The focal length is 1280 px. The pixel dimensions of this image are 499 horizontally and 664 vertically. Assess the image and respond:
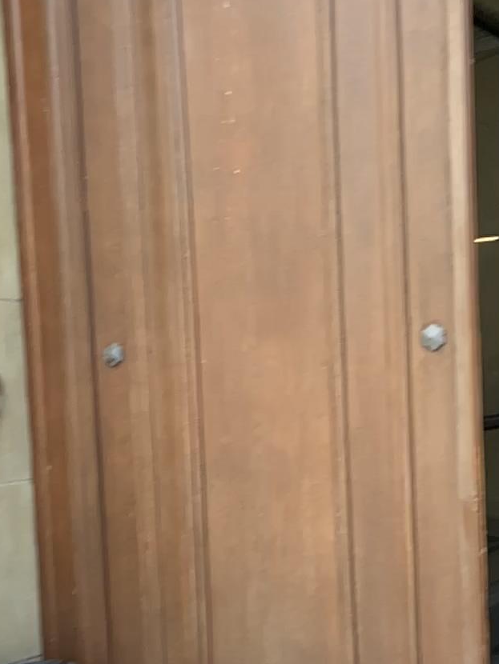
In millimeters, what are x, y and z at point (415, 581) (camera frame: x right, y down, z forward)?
(398, 597, 3037)

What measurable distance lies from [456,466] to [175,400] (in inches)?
32.3

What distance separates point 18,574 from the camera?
3.52 m

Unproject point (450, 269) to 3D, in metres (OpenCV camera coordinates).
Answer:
(0.47, -0.15, 3.02)

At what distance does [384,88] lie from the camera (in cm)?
308

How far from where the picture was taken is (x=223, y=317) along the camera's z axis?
11.0 feet

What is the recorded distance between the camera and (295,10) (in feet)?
10.6

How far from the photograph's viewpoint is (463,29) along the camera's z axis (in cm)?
301

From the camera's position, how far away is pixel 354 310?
10.3ft

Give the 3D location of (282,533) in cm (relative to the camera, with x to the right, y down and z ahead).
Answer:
(8, 51, 325)

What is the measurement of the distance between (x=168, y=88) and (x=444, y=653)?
1.61 meters

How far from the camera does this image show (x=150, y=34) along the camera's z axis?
11.3ft

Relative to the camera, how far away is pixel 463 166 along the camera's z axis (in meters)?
3.00

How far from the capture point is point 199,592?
3385 mm
